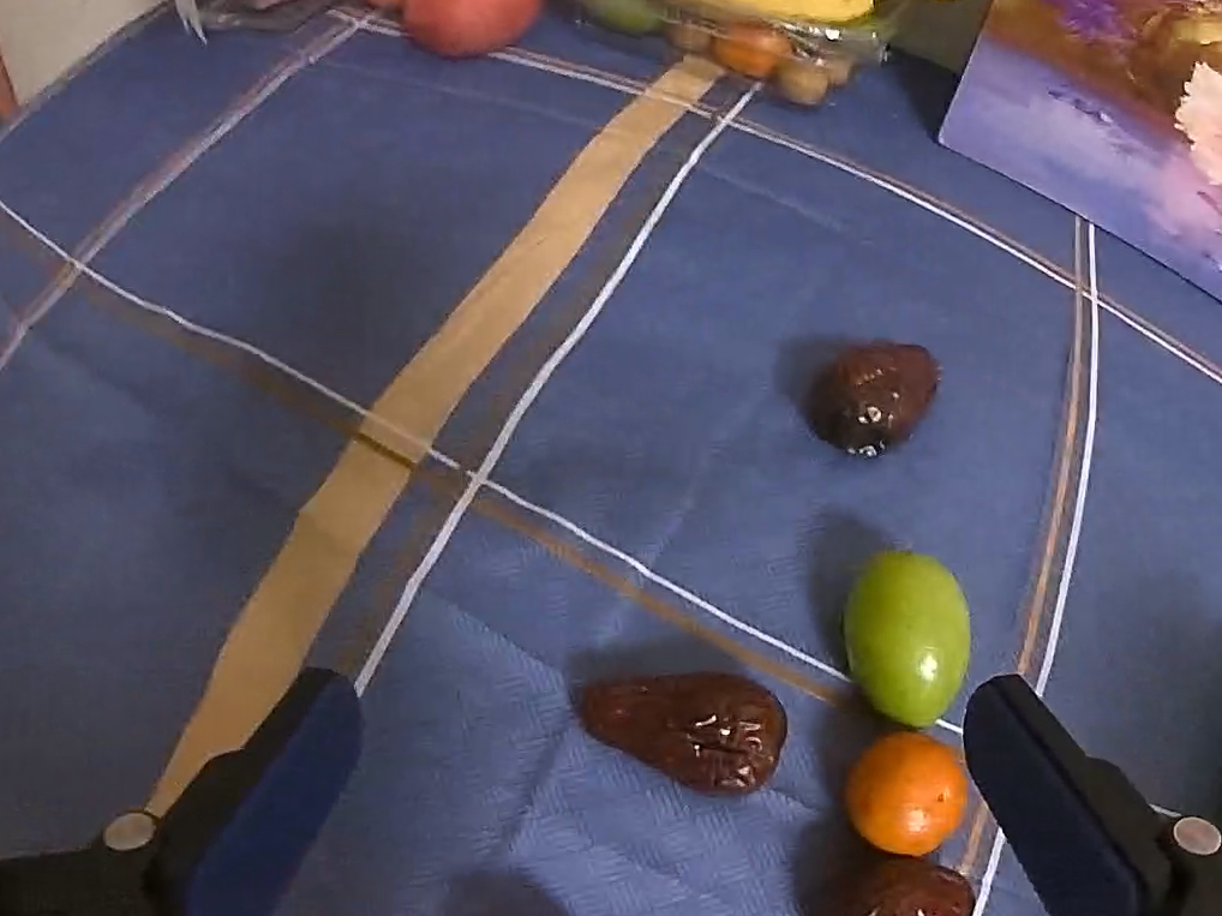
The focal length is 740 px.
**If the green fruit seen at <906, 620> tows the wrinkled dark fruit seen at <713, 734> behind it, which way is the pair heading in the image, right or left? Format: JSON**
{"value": "right"}

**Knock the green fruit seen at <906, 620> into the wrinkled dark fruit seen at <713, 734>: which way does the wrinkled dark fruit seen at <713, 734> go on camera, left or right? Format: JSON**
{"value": "left"}

